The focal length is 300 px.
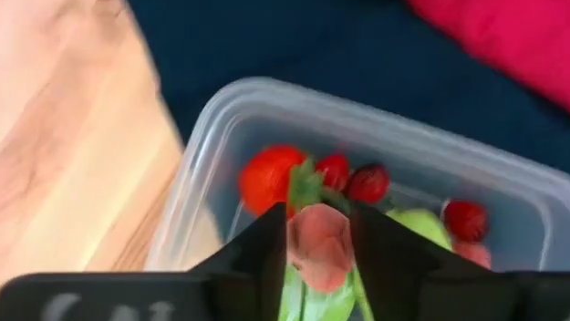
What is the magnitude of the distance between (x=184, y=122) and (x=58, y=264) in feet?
0.391

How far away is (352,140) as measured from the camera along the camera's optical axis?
145mm

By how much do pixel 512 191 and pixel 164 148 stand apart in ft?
0.627

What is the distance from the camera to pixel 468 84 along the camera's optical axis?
0.592 ft

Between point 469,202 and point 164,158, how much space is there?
7.32 inches

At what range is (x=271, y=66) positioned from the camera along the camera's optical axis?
0.183 m

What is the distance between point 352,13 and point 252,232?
6.40 inches

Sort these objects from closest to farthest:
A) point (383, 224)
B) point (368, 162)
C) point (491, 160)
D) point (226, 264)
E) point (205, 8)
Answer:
1. point (226, 264)
2. point (383, 224)
3. point (491, 160)
4. point (368, 162)
5. point (205, 8)

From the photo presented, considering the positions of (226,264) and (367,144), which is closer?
(226,264)

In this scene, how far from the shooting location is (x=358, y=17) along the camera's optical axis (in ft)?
0.604

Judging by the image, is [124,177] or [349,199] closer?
[349,199]

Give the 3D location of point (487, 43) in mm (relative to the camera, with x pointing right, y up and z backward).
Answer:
(124, 72, -177)

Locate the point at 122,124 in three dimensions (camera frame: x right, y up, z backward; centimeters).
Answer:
(-10.5, 2.3, -19.1)

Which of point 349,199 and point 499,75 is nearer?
point 349,199

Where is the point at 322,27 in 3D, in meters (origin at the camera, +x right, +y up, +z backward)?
(0.023, 0.083, -0.184)

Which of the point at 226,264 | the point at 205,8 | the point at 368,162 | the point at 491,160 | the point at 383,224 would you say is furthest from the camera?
the point at 205,8

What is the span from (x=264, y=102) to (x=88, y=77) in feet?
0.453

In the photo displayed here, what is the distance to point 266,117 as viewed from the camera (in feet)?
0.458

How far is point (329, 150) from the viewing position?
0.533 ft

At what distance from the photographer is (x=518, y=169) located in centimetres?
13.1

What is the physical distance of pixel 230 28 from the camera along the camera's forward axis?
0.188 m

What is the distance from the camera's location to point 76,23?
0.199 m

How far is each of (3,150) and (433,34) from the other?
0.286 m
